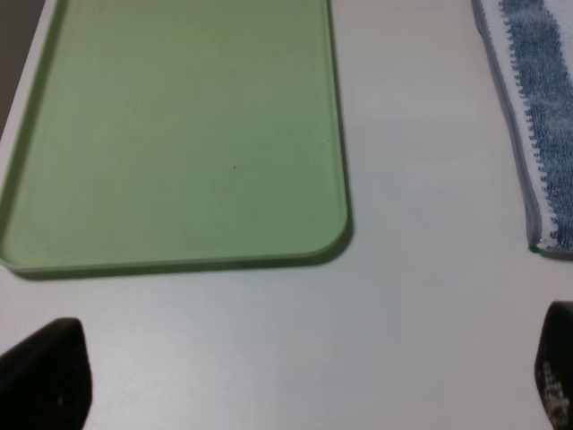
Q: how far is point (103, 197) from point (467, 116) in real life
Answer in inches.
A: 11.9 inches
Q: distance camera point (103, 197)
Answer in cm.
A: 42.5 centimeters
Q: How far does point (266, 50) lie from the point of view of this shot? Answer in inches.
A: 19.9 inches
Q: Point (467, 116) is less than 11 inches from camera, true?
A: no
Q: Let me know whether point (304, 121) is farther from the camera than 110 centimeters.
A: no
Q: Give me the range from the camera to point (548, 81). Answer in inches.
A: 17.0 inches
